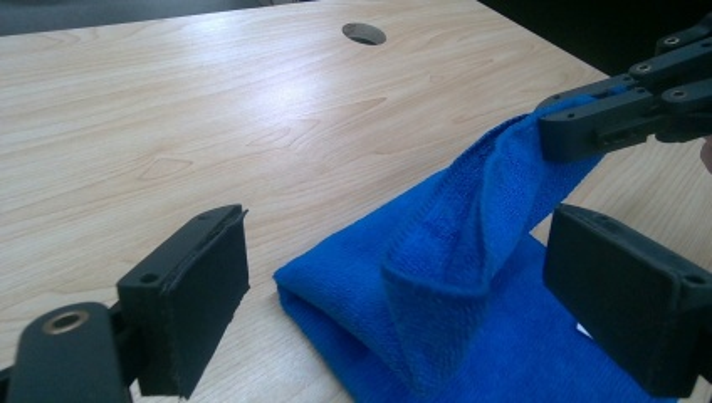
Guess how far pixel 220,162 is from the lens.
23.6 centimeters.

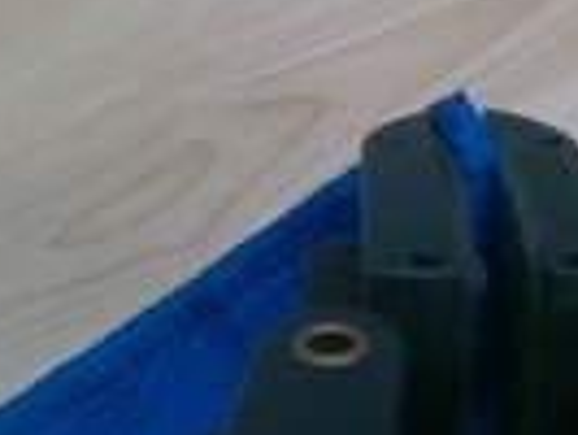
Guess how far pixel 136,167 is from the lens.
18.8 centimeters.

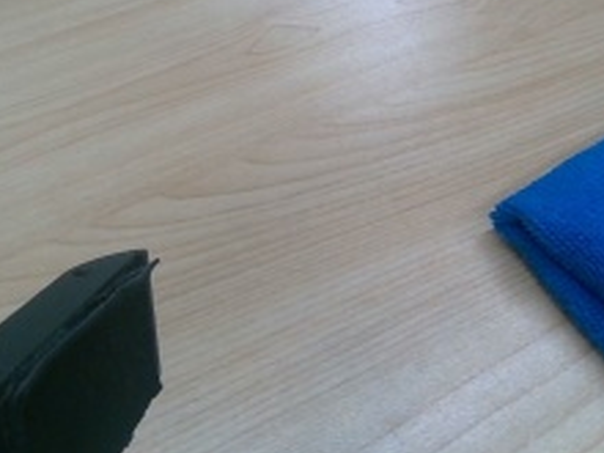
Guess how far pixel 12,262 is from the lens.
18.8 centimeters.

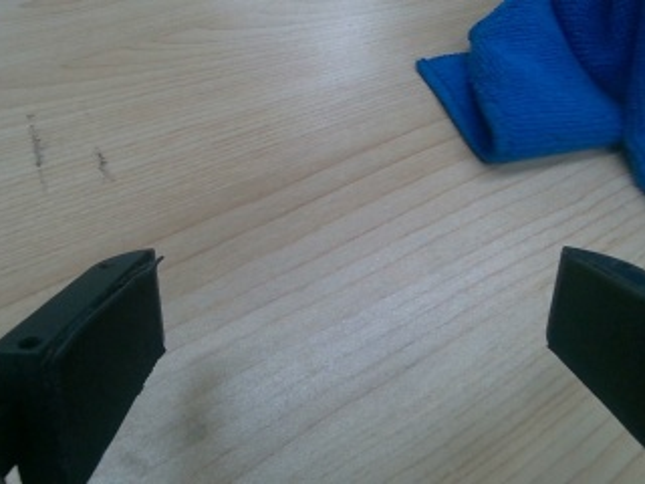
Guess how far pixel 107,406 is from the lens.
7.2 centimeters.

